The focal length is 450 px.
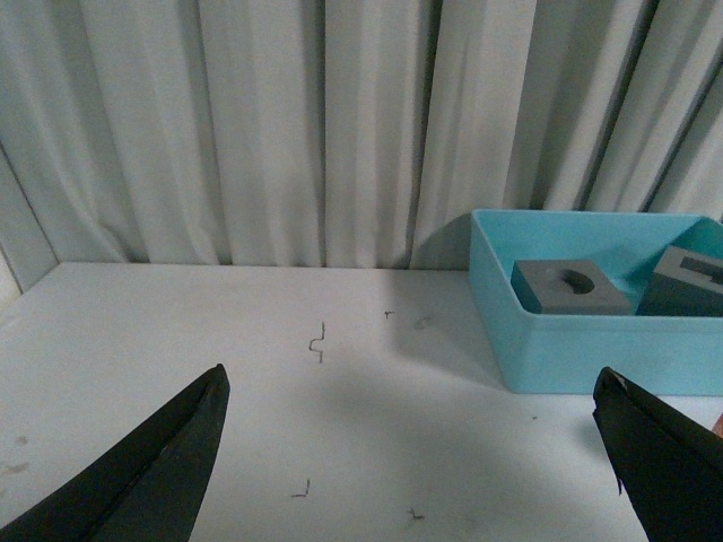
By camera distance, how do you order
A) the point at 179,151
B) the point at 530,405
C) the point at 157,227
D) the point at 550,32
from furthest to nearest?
the point at 157,227
the point at 179,151
the point at 550,32
the point at 530,405

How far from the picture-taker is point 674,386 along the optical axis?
0.438 metres

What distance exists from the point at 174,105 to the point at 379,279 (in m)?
0.331

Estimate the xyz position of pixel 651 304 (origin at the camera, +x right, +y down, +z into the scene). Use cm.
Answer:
(33.0, 3.0, 50.9)

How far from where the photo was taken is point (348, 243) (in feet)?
2.046

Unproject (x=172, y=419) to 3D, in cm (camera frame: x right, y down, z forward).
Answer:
(-3.4, 2.5, 8.0)

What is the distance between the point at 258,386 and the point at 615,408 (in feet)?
1.326

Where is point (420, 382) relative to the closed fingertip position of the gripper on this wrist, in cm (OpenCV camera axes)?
(5.2, 8.6, 36.1)

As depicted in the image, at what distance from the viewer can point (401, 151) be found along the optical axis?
54.5 cm

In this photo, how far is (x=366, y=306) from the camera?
22.47 inches

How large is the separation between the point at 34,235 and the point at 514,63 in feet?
2.119

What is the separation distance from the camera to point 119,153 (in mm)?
545

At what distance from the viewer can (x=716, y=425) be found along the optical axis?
1.273 ft

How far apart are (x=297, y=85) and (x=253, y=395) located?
340 millimetres

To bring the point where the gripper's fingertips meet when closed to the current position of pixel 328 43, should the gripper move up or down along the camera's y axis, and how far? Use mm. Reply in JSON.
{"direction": "up", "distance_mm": 268}

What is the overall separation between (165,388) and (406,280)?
0.329m

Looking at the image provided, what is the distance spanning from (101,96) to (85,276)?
9.61 inches

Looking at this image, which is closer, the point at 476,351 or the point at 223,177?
the point at 476,351

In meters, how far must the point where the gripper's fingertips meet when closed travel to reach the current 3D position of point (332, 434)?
0.329

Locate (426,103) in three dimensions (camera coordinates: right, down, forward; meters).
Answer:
(0.075, -0.201, 0.519)

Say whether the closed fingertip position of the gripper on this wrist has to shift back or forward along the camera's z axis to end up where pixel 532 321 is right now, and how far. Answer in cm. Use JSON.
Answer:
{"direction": "forward", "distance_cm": 28.8}

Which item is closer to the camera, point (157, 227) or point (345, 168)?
point (345, 168)

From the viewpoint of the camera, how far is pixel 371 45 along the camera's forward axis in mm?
470

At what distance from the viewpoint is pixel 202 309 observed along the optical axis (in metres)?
0.561

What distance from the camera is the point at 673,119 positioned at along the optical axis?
51.6 centimetres

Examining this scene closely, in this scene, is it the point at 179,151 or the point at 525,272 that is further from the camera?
the point at 179,151

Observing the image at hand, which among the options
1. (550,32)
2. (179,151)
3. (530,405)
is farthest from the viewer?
(179,151)
